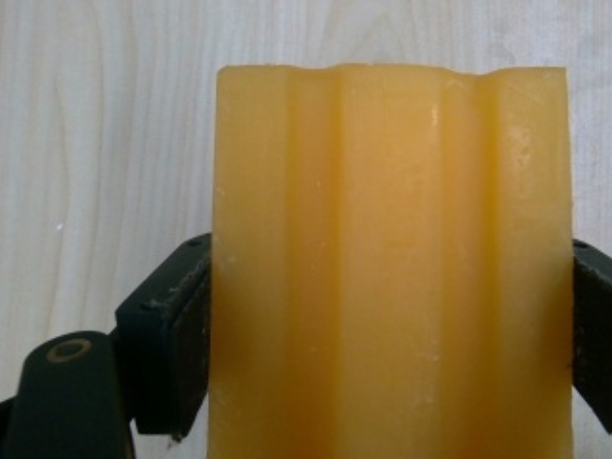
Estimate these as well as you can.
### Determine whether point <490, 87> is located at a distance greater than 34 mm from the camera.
Yes

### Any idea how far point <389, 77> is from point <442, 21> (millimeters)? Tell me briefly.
Roughly 118 mm in a straight line.

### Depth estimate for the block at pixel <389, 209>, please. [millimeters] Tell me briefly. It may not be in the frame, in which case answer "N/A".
71 mm, roughly.

